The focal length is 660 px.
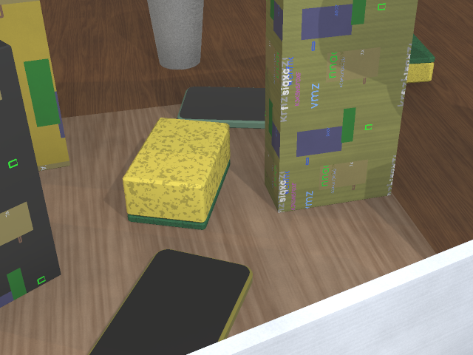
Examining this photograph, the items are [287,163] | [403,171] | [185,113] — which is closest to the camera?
[287,163]

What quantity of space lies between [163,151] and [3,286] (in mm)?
155

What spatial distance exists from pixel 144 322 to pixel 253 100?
0.30 metres

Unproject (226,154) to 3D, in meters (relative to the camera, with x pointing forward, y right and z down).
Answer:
(0.544, -0.008, -0.018)

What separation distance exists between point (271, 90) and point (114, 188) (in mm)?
157

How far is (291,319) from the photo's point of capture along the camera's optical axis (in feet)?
0.83

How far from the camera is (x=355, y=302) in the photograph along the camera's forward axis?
261 mm

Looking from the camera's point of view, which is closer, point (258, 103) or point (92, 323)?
point (92, 323)

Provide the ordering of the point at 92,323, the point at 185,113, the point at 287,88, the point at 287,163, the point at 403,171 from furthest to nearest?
the point at 185,113, the point at 403,171, the point at 287,163, the point at 287,88, the point at 92,323

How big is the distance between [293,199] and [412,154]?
0.449 feet

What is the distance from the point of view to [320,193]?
50.7 centimetres

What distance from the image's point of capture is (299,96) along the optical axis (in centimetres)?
45.6

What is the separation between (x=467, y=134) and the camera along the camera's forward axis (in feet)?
1.98

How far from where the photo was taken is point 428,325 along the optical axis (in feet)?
0.97

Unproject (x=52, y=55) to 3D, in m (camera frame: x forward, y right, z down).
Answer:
(0.766, -0.212, -0.140)

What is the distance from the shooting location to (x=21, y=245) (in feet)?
1.38

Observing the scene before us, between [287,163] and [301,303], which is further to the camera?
[287,163]

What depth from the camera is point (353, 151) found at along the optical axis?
49.2cm

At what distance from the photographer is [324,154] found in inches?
19.21

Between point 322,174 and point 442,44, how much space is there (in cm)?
36.4

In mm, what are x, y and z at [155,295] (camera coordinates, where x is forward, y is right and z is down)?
(425, -52, 75)

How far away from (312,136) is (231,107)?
0.17 meters
